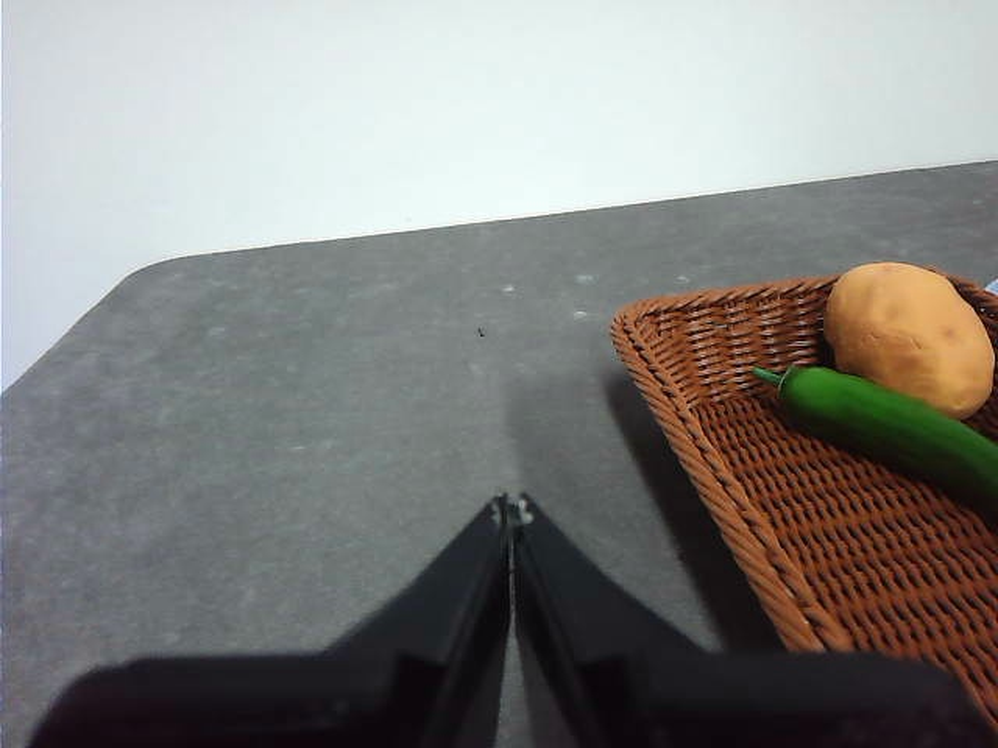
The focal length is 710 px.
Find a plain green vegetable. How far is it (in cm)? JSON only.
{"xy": [875, 421], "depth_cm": 32.2}
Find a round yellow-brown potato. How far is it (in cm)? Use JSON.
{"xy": [902, 331], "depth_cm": 33.2}
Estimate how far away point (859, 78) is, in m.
0.761
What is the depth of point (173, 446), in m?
0.423
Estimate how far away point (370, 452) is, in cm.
40.1
